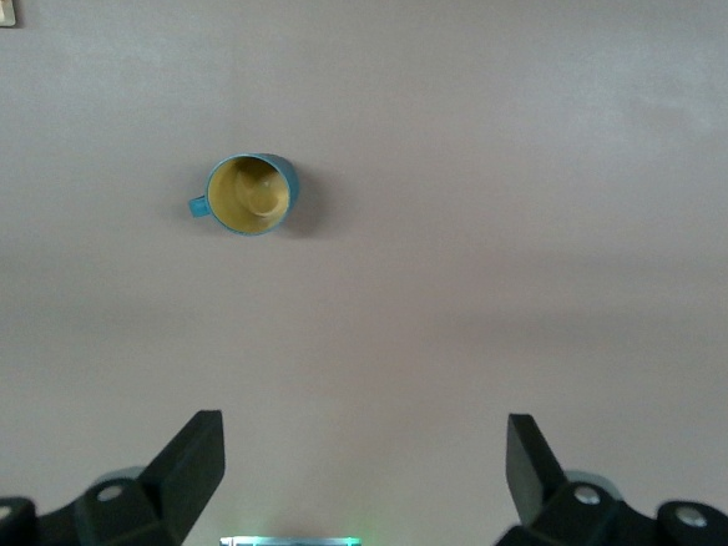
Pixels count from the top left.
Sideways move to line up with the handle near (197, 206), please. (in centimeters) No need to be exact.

Left 20 centimeters.

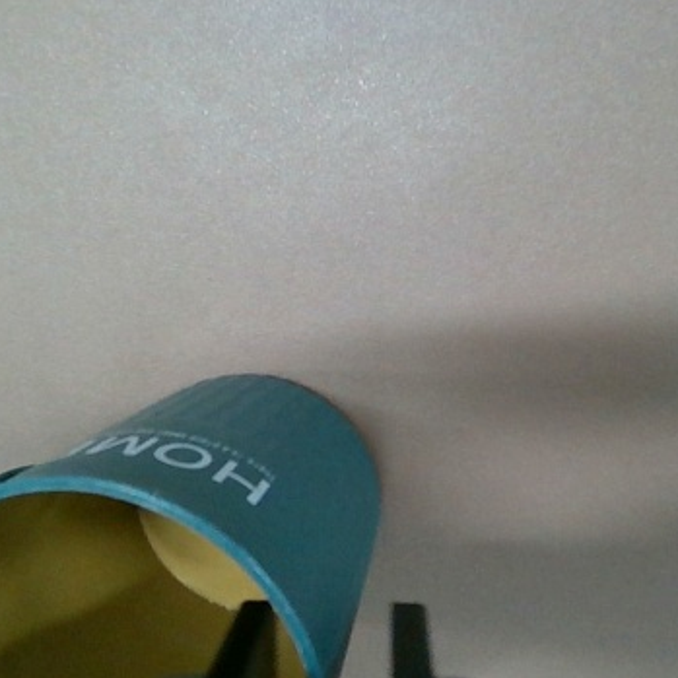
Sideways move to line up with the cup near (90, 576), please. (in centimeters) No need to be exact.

Left 7 centimeters.

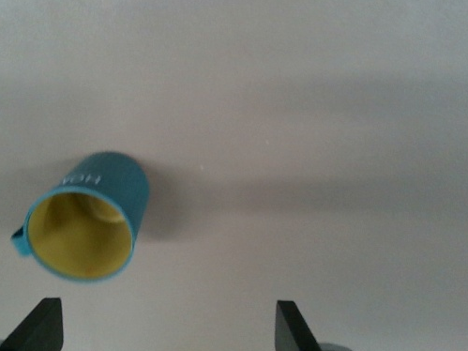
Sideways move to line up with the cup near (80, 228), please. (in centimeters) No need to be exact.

Left 10 centimeters.

